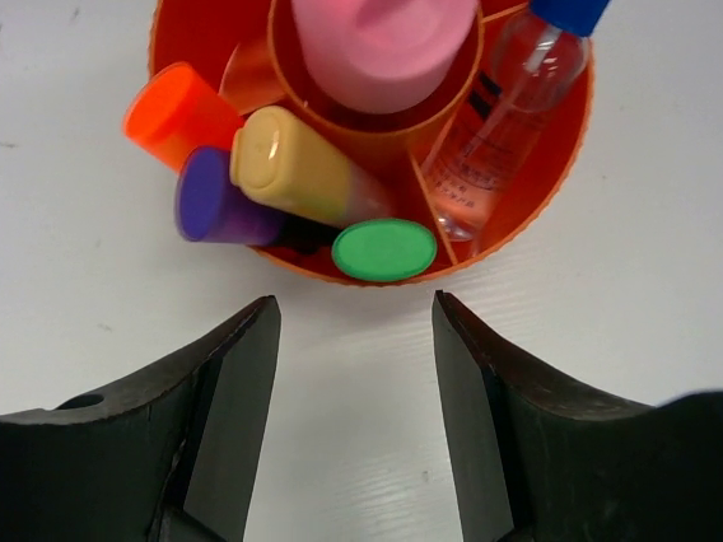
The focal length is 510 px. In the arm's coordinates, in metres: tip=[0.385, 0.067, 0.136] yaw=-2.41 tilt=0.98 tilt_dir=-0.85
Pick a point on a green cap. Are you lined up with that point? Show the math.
Green cap: at (388, 250)
Spot straight below the gripper: (360, 301)
Offset right in the image ≈ 0.008 m
Offset up in the image ≈ 0.014 m
Image right, in the arm's axes = (cos(yaw), sin(yaw)) = (cos(-2.41), sin(-2.41)) = (-0.744, -0.668)
Image up, in the arm's axes = (-sin(yaw), cos(yaw)) = (0.668, -0.744)
Move = offset right × image right + offset up × image up = 0.008 × (-0.744, -0.668) + 0.014 × (0.668, -0.744) = (0.003, -0.016) m
Goal = tip + move = (0.385, 0.067) + (0.003, -0.016) = (0.388, 0.051) m
Length of the move = √(0.003² + (-0.016)²) = 0.016 m
Lined up (within 0.02 m)? 0.016 < 0.02, so yes
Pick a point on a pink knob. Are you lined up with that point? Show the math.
Pink knob: at (383, 0)
Spot straight below the gripper: (360, 301)
Offset right in the image ≈ 0.007 m
Offset up in the image ≈ 0.063 m
Image right, in the arm's axes = (cos(yaw), sin(yaw)) = (cos(-2.41), sin(-2.41)) = (-0.744, -0.668)
Image up, in the arm's axes = (-sin(yaw), cos(yaw)) = (0.668, -0.744)
Move = offset right × image right + offset up × image up = 0.007 × (-0.744, -0.668) + 0.063 × (0.668, -0.744) = (0.037, -0.052) m
Goal = tip + move = (0.385, 0.067) + (0.037, -0.052) = (0.422, 0.015) m
Length of the move = √(0.037² + (-0.052)²) = 0.064 m
Lined up (within 0.02 m)? 0.064 ≥ 0.02, so no
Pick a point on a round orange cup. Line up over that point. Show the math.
Round orange cup: at (176, 116)
Spot straight below the gripper: (360, 301)
Offset right in the image ≈ -0.044 m
Offset up in the image ≈ 0.048 m
Image right, in the arm's axes = (cos(yaw), sin(yaw)) = (cos(-2.41), sin(-2.41)) = (-0.744, -0.668)
Image up, in the arm's axes = (-sin(yaw), cos(yaw)) = (0.668, -0.744)
Move = offset right × image right + offset up × image up = -0.044 × (-0.744, -0.668) + 0.048 × (0.668, -0.744) = (0.065, -0.006) m
Goal = tip + move = (0.385, 0.067) + (0.065, -0.006) = (0.450, 0.061) m
Length of the move = √(0.065² + (-0.006)²) = 0.065 m
Lined up before the move (within 0.02 m)? 0.065 ≥ 0.02, so no
